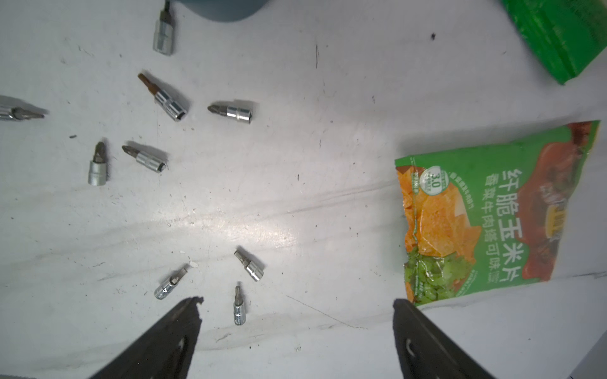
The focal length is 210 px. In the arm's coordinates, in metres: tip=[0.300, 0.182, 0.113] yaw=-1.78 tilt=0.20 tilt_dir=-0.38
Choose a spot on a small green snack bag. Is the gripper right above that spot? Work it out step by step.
Small green snack bag: pixel (538, 17)
Going straight down, the gripper lands at: (295, 218)
Gap right in the picture: about 0.163 m
Gap up in the picture: about 0.141 m
Picture right, in the arm's axes = (cos(yaw), sin(yaw)) = (cos(-1.78), sin(-1.78)) = (-0.208, -0.978)
Picture up, in the arm's axes = (-sin(yaw), cos(yaw)) = (0.978, -0.208)
Move = gap right * picture right + gap up * picture up = 0.163 * (-0.208, -0.978) + 0.141 * (0.978, -0.208) = (0.104, -0.189) m
New position = tip + move = (0.300, 0.182) + (0.104, -0.189) = (0.404, -0.007) m
Length of the move = sqrt(0.104^2 + (-0.189)^2) = 0.216 m
Lined up (within 0.02 m)? 0.216 >= 0.02, so no
